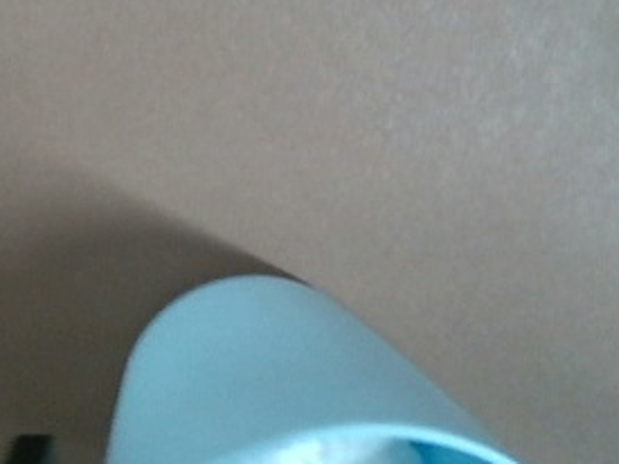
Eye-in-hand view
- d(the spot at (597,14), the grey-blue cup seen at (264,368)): 0.101 metres.
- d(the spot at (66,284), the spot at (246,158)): 0.046 metres.
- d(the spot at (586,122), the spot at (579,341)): 0.050 metres.
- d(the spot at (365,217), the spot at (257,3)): 0.051 metres.
